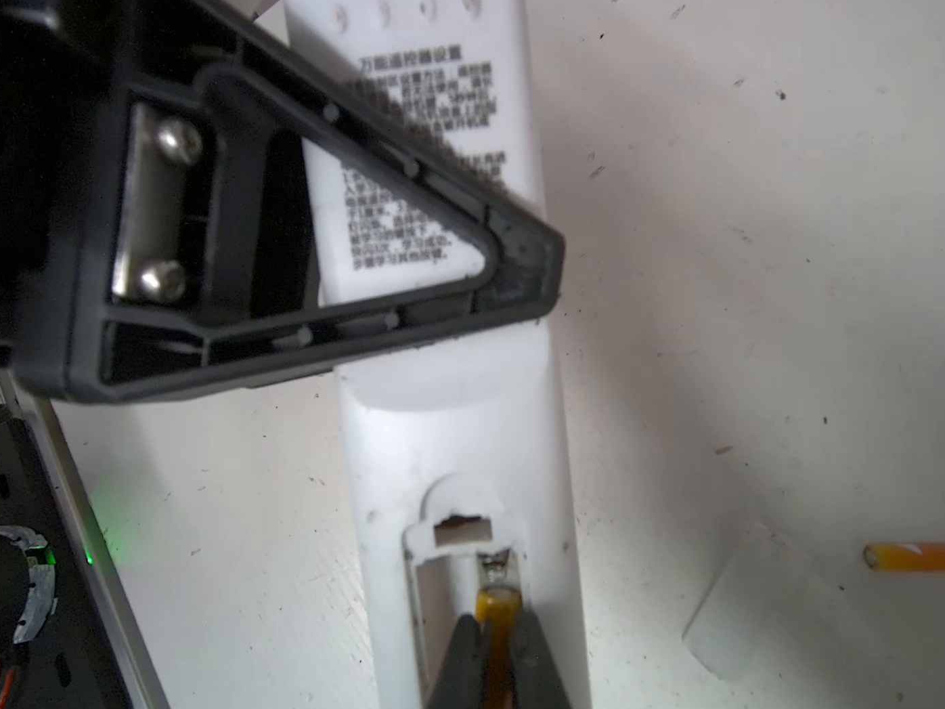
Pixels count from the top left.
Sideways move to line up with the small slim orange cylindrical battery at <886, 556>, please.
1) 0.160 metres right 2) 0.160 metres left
1
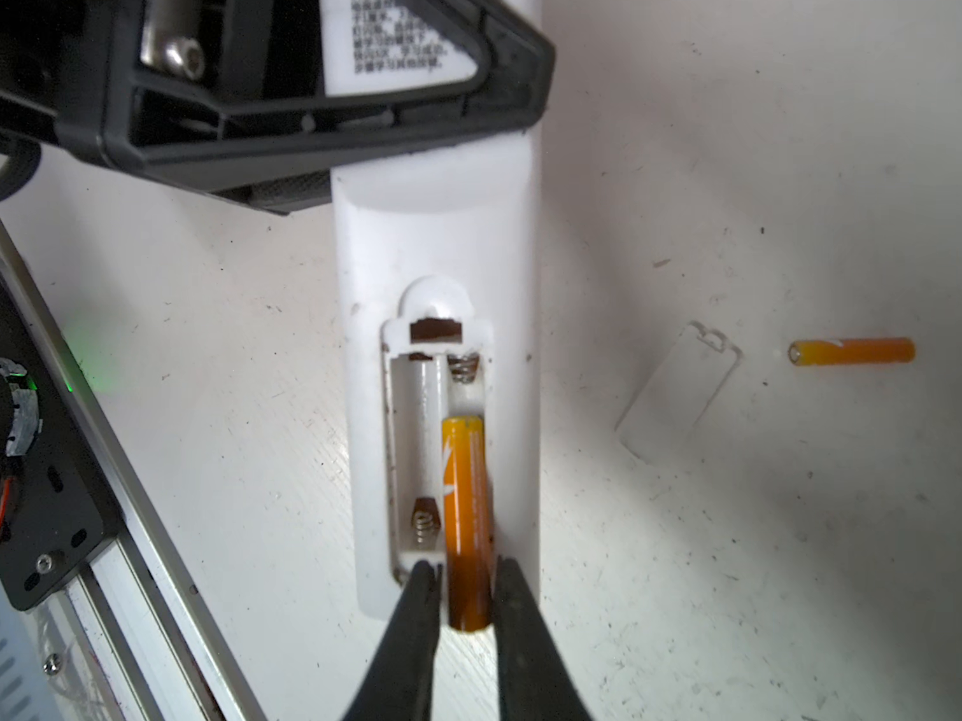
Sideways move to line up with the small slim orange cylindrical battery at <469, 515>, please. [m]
0.002 metres right
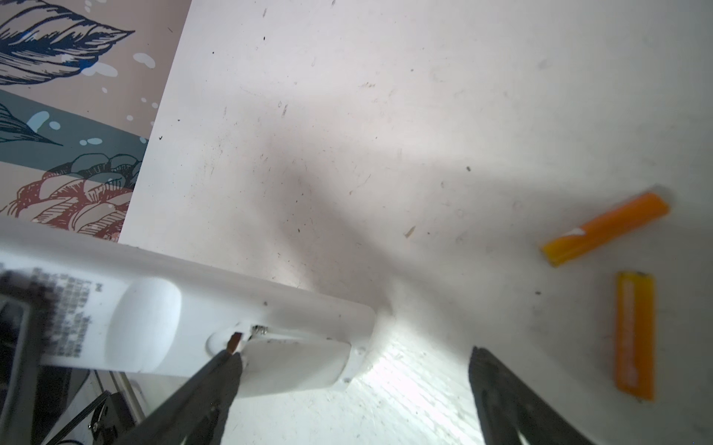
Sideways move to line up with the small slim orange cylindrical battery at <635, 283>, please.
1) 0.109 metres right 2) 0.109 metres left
1
